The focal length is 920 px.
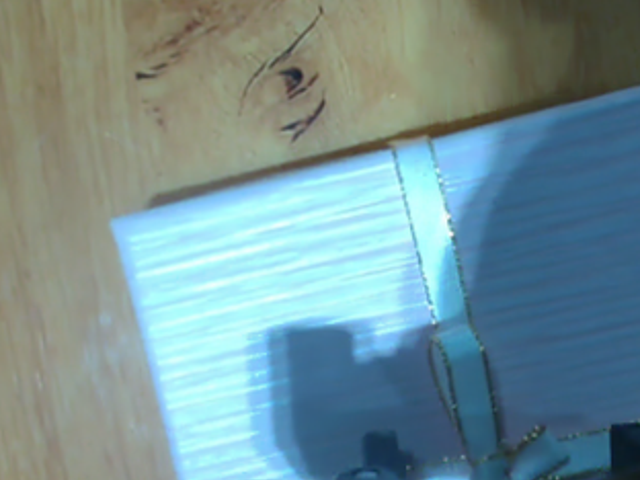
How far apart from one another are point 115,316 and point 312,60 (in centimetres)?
8.8

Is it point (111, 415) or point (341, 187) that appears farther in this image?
point (111, 415)

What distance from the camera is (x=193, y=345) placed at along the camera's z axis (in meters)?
0.221

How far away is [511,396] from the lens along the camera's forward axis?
0.706ft

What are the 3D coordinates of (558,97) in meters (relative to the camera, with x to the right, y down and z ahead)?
(0.064, -0.038, 0.245)

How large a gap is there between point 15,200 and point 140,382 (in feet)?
0.199

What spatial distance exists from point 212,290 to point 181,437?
0.036 m

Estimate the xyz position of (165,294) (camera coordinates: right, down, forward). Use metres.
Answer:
(-0.037, 0.013, 0.221)

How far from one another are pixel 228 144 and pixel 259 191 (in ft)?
0.126

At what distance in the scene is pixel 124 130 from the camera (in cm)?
25.4

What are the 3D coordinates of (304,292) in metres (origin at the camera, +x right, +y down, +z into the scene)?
(-0.004, 0.012, 0.218)

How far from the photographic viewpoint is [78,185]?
0.256 meters

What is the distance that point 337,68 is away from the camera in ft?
0.817

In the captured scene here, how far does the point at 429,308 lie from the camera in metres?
0.216

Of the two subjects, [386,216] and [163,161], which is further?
[163,161]

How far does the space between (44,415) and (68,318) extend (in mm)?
28

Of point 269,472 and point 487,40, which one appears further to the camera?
point 487,40

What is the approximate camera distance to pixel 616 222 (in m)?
0.212

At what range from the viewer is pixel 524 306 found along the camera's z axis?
0.704ft

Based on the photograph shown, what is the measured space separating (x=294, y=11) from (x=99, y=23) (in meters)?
0.053

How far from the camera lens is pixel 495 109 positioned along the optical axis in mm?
246
